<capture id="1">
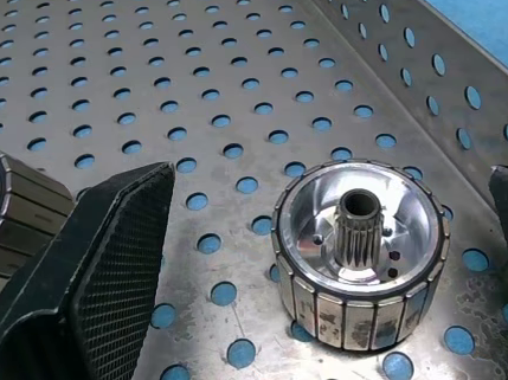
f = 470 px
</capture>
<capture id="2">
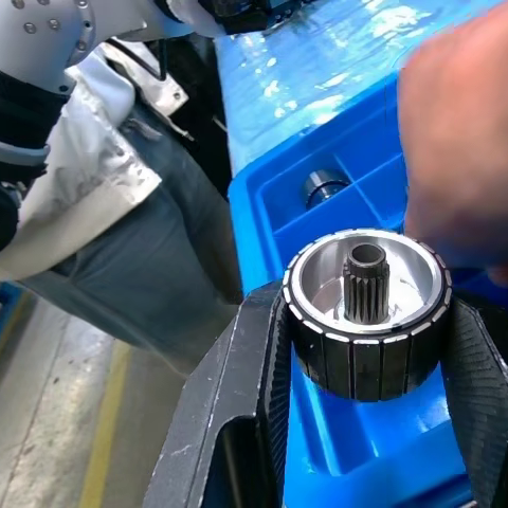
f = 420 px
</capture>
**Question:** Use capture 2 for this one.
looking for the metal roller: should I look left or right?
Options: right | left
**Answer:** right

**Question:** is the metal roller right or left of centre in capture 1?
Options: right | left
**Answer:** right

